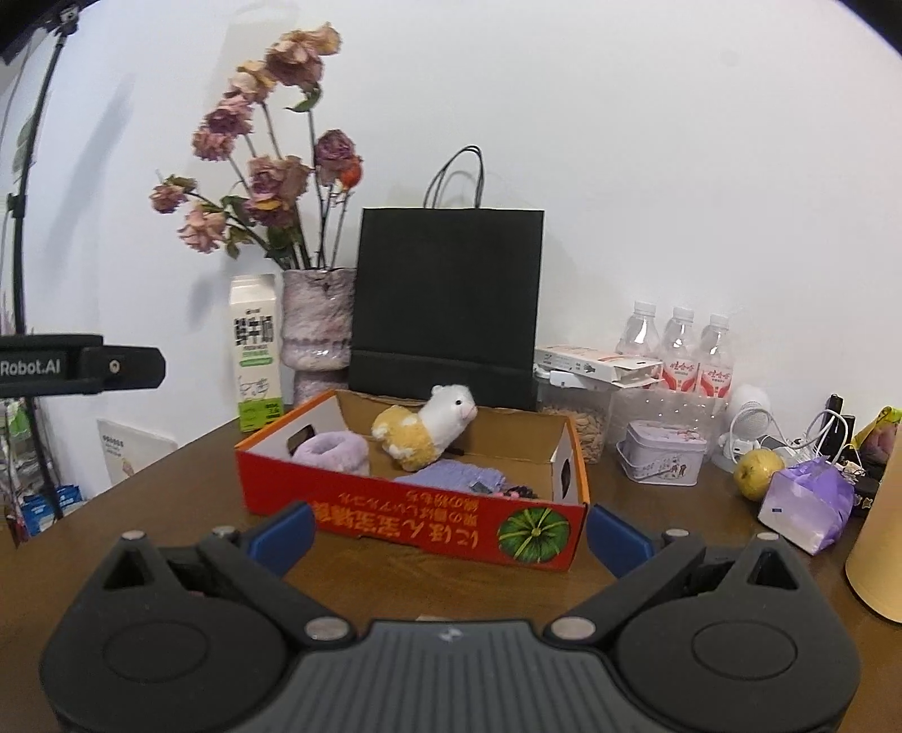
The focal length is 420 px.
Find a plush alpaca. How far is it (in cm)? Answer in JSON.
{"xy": [415, 438], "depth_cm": 48.2}
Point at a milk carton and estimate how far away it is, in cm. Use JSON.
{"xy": [252, 299], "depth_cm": 54.9}
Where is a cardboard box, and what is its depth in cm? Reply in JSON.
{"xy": [534, 449], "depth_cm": 54.8}
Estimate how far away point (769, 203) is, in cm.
47.1
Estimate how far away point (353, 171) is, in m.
0.402
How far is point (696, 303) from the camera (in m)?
0.554
